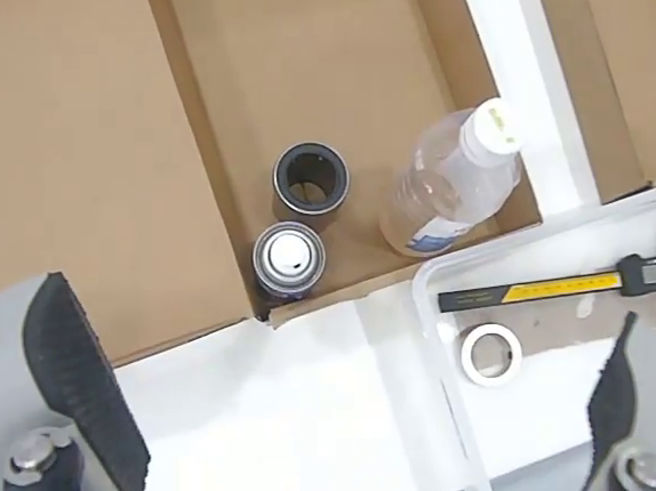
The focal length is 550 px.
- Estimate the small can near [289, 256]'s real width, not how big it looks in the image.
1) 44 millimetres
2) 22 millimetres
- 1
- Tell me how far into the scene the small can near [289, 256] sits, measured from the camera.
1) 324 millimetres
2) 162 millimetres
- 1
